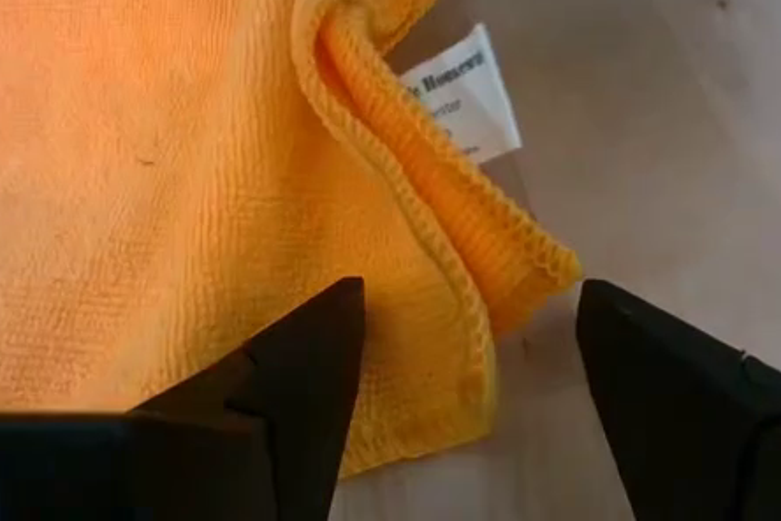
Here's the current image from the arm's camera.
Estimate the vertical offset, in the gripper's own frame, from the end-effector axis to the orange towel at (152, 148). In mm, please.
up 22
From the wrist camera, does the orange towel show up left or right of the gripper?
left
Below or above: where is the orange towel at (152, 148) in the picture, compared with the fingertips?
above
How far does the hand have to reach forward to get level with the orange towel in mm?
40
